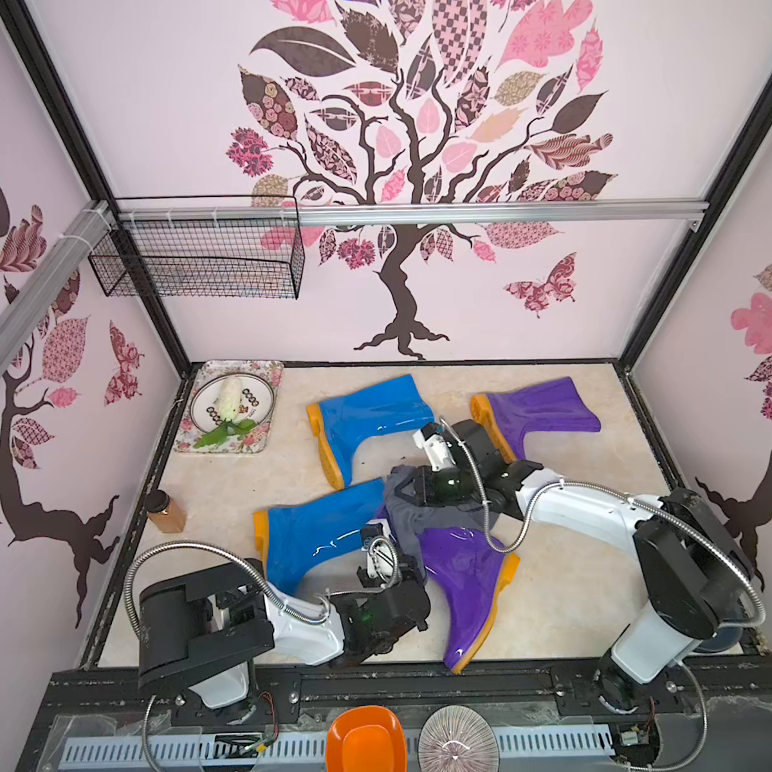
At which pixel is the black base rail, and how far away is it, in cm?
(101, 693), 76.5 cm
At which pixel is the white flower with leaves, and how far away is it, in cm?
(230, 390), 111.1 cm
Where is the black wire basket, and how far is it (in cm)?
(165, 249), 96.4 cm
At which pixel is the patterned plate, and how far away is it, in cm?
(257, 400), 113.7 cm
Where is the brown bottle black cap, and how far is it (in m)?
(165, 513), 0.871 m
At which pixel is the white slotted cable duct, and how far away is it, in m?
(591, 738), 0.718 m
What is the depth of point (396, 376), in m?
1.186
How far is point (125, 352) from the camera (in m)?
1.000
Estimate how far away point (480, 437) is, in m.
0.696
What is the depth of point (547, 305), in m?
1.178
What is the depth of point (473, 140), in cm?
85.6
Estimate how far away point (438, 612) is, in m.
0.831
